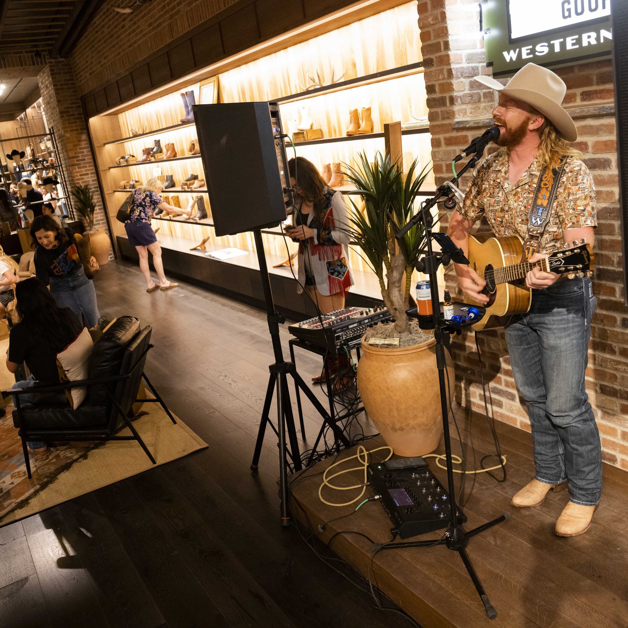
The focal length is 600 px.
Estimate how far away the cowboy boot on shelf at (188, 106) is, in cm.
737.1
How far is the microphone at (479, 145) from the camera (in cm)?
187.9
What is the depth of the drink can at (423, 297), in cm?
239.1
